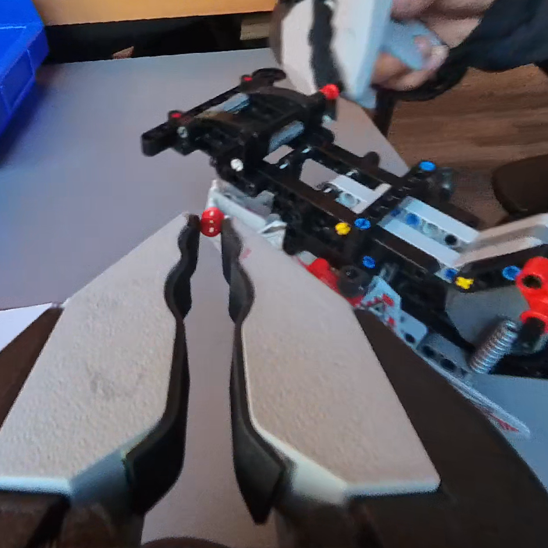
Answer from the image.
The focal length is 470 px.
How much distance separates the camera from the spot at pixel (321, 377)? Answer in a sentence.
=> Measured from the camera, the spot at pixel (321, 377) is 8.2 cm away.
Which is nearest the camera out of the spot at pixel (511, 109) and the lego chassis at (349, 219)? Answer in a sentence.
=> Weighing the spot at pixel (511, 109) against the lego chassis at (349, 219) for camera distance, the nearer is the lego chassis at (349, 219).
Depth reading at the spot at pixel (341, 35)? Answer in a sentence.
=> Seen from the camera, the spot at pixel (341, 35) lies at a depth of 22.1 cm.
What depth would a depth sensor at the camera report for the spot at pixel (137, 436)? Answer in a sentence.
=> The camera is separated from the spot at pixel (137, 436) by 6.8 cm.
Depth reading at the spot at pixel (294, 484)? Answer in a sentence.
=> The spot at pixel (294, 484) has a depth from the camera of 7.0 cm.
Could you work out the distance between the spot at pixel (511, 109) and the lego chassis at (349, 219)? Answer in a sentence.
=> The estimated distance from the lego chassis at (349, 219) to the spot at pixel (511, 109) is 215.6 cm.
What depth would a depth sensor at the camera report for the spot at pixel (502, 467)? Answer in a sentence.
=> The camera's distance to the spot at pixel (502, 467) comes out to 7.2 cm.
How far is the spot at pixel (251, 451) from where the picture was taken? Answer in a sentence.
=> The camera depth at the spot at pixel (251, 451) is 7.2 cm.
